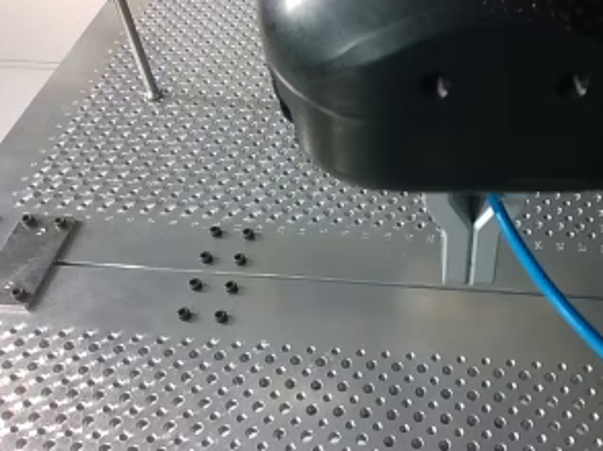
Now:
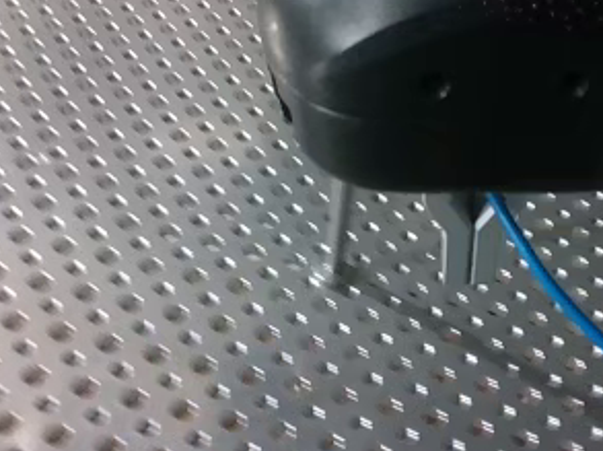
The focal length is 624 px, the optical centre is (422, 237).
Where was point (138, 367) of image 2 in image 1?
out of view
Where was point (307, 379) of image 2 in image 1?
out of view
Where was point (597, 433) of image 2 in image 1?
out of view
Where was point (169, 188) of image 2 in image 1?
out of view
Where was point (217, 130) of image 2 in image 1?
out of view
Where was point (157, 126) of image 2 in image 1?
out of view
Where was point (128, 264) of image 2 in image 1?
out of view
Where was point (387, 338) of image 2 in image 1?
out of view
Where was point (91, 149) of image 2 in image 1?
out of view
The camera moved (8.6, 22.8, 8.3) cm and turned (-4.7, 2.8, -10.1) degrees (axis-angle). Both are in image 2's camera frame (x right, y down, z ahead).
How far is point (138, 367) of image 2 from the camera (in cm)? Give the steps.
Same point in image 1: out of view, so can't triangulate
Depth ≈ 25.7 cm
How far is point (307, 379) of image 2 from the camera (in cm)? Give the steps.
Same point in image 1: out of view, so can't triangulate
Depth ≈ 26.6 cm
